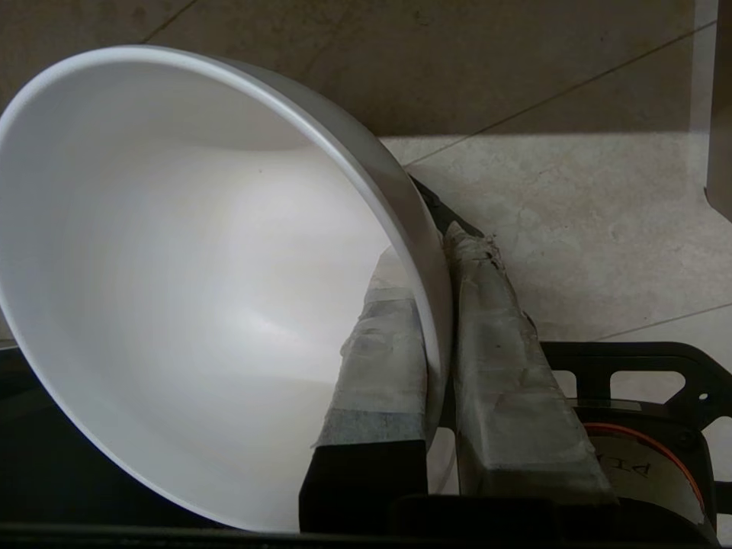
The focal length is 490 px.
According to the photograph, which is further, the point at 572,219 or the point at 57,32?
the point at 57,32

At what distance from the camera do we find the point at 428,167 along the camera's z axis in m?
0.682

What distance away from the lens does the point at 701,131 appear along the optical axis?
55.3cm

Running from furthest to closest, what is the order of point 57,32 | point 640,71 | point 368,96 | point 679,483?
point 57,32 > point 368,96 > point 640,71 > point 679,483

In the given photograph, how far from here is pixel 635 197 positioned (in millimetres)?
606

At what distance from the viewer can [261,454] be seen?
0.138 meters

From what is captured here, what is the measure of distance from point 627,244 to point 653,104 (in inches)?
6.90

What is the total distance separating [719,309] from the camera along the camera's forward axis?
0.620m

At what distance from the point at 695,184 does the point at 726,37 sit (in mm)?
177

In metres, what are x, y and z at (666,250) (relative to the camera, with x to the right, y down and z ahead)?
(0.392, -0.031, 0.616)

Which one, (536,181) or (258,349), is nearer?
(258,349)

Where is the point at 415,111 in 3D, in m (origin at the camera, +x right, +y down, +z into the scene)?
(0.067, -0.219, 0.660)

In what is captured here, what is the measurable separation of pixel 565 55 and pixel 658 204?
220 millimetres

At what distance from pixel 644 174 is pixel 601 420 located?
1.542ft

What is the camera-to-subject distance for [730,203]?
0.467 metres

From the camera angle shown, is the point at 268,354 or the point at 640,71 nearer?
the point at 268,354

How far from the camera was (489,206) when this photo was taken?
673 millimetres

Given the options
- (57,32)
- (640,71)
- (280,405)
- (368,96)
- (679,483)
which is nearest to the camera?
(280,405)

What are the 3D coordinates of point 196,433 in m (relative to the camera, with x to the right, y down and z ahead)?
(-0.047, 0.044, 0.140)

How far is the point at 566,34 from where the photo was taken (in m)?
0.567

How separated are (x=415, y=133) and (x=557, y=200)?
0.689 ft

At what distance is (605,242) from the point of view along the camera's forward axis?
63.8 centimetres

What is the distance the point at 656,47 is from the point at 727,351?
1.342ft
